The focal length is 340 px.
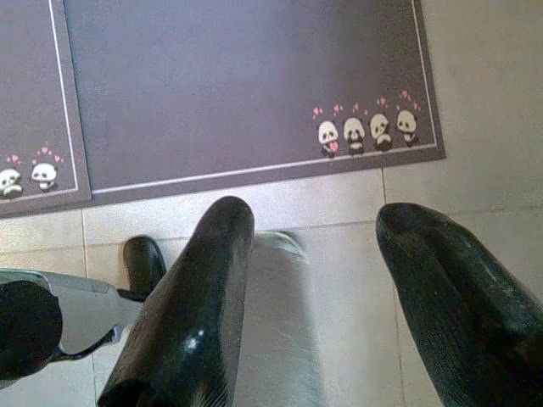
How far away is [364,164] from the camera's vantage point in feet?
2.045

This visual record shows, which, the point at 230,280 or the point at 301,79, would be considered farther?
the point at 301,79

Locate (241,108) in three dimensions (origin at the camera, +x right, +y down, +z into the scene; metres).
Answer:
(-0.055, -0.167, 0.625)

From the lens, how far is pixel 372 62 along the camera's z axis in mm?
626

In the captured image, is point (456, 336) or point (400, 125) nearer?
point (456, 336)

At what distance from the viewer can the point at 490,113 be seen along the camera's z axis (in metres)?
0.627

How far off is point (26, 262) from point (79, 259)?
97 mm

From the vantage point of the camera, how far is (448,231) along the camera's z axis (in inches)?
2.88

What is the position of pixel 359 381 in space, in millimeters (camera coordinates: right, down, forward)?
(158, 327, 614)

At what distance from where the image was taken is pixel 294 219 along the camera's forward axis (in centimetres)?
62.3

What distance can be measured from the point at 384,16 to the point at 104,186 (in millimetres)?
603

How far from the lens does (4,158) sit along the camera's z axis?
0.624 metres

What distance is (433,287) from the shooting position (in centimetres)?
7.0

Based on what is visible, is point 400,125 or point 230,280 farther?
point 400,125

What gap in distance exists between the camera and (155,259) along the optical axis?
0.605 metres

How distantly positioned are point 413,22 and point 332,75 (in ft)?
0.599

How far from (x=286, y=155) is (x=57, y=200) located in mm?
427

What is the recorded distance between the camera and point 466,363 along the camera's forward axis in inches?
2.46

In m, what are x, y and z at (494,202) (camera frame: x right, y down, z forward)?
(0.409, 0.004, 0.625)

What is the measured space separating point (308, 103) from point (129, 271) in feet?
1.438

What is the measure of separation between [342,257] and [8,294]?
1.594ft
